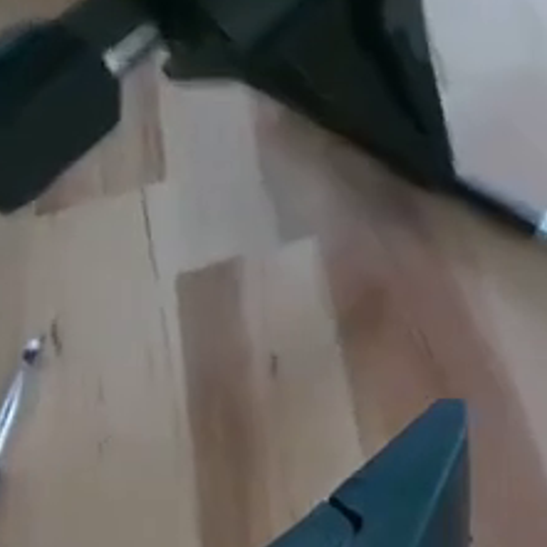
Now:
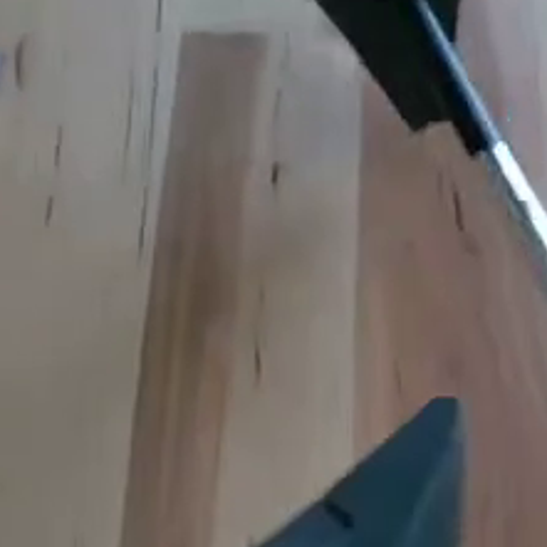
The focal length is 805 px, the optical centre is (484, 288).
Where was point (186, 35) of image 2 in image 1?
[179, 277]
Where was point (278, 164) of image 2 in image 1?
[274, 355]
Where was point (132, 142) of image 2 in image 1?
[157, 374]
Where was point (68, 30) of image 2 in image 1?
[88, 302]
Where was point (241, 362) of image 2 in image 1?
[282, 524]
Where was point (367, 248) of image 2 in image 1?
[361, 402]
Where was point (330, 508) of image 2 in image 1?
on the gripper
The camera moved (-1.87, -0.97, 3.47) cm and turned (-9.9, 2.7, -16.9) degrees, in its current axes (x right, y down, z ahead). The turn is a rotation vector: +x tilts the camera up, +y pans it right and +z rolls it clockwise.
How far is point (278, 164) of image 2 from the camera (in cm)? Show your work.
Match in image 1: (274, 355)
Lens distortion: small
Without the rotation = (274, 355) rotated by (9.9, -2.7, 16.9) degrees = (242, 146)
Shift in x = 242 - 278 = -36 px
Pixels from centre = 242 - 484 = -242 px
Depth = (focal length * move right - pixels from centre * move ahead) / shift = (805 * (-1.87) - (-242) * 3.47) / (-36) = (-1505.35 - (-839.74)) / (-36) = -665.61 / (-36) = 18.5 cm
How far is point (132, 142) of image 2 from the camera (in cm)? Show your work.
Match in image 1: (157, 374)
Lens distortion: small
Without the rotation = (157, 374) rotated by (9.9, -2.7, 16.9) degrees = (119, 130)
Shift in x = 119 - 132 = -13 px
Pixels from centre = 119 - 484 = -365 px
Depth = (focal length * move right - pixels from centre * move ahead) / shift = (805 * (-1.87) - (-365) * 3.47) / (-13) = (-1505.35 - (-1266.55)) / (-13) = -238.8 / (-13) = 18.4 cm
